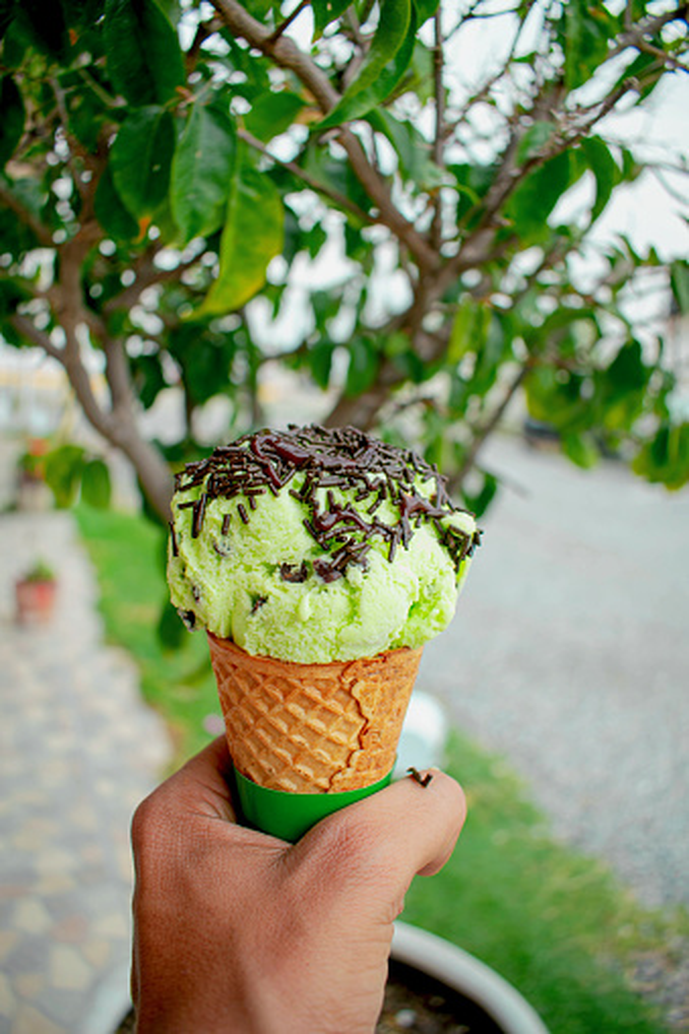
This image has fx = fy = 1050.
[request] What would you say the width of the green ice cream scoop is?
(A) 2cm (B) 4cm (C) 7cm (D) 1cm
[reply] C
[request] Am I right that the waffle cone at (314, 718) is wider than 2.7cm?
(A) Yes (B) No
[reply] A
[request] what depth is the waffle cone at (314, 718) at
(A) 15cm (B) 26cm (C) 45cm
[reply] B
